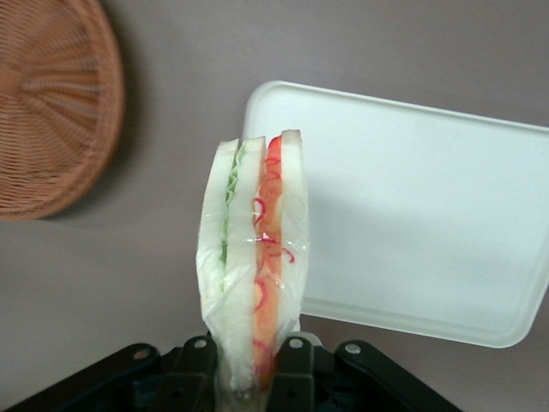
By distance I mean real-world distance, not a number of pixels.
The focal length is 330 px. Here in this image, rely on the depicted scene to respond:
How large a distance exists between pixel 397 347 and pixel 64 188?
1.453ft

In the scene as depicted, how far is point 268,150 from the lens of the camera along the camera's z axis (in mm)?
180

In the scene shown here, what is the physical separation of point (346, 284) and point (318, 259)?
4.8 cm

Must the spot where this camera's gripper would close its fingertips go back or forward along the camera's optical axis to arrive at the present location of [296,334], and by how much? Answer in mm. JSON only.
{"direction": "back", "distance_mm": 38}

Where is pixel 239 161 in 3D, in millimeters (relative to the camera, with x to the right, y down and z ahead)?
(-19, -26, 175)

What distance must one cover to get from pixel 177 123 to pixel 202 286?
11.26 inches

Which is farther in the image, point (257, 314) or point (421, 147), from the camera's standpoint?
point (421, 147)

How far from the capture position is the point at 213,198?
0.160m

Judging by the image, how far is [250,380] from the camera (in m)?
0.116

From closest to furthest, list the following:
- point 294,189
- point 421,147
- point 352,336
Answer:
point 294,189
point 421,147
point 352,336

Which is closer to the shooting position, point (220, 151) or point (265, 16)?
point (220, 151)

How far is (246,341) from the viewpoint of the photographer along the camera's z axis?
12.2 centimetres

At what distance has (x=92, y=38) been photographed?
0.312 m

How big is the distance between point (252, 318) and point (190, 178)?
0.961 feet

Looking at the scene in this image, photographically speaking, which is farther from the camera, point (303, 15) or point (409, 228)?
point (409, 228)

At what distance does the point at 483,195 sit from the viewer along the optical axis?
14.75 inches

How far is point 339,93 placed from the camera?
35.8cm

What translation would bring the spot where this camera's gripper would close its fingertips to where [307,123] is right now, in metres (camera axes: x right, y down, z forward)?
(0.046, -0.149, 0.205)

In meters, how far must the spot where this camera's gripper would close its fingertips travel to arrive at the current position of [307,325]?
0.288

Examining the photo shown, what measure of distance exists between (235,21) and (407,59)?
18.6 centimetres

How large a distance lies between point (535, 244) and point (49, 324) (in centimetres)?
62.8

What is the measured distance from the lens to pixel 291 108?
0.365 m

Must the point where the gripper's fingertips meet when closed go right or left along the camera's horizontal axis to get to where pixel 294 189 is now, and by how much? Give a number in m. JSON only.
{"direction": "right", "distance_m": 0.021}

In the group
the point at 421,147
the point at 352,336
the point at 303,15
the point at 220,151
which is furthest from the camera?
the point at 352,336

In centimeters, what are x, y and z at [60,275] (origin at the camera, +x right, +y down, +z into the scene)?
(-28.4, 8.5, 43.4)

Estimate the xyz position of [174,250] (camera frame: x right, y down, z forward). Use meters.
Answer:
(-0.128, 0.050, 0.416)

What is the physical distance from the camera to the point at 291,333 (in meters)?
0.125
